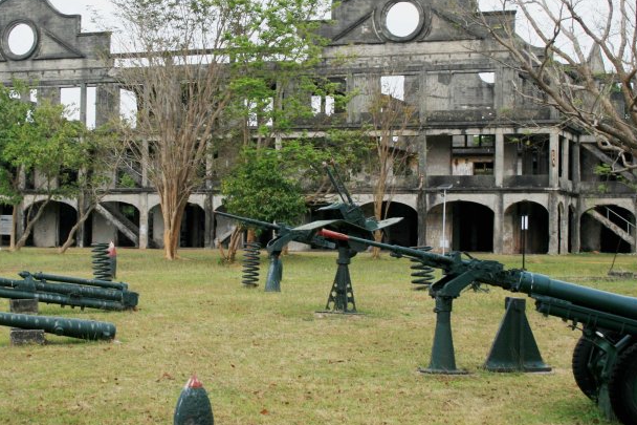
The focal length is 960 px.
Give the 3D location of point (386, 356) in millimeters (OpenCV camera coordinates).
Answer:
(830, 1766, 11960)

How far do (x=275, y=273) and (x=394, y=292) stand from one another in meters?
2.64

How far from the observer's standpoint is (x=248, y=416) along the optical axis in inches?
333

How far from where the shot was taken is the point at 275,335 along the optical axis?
45.1ft

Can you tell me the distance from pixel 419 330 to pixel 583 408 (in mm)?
5625

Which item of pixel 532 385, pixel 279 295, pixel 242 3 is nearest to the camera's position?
pixel 532 385

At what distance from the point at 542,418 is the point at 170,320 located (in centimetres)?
783

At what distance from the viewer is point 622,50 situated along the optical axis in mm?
25776

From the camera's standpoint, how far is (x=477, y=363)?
11.4 meters

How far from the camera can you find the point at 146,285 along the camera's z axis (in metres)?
21.9

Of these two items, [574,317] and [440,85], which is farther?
[440,85]

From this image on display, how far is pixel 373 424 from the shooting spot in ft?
27.0

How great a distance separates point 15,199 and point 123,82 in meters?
8.24

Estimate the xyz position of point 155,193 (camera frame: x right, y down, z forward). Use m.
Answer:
(-7.70, -0.89, 45.25)

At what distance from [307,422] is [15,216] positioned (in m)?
39.9

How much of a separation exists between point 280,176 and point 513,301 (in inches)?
851

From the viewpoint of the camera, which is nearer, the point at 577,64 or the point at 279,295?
the point at 279,295

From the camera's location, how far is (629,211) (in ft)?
151

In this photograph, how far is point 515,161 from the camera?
44.6m

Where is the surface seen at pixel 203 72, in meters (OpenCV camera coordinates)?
(-3.90, -4.74, 32.50)

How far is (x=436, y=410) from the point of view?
883cm

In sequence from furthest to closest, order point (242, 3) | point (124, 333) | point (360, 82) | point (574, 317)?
point (360, 82) → point (242, 3) → point (124, 333) → point (574, 317)

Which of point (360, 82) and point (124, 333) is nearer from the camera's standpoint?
point (124, 333)
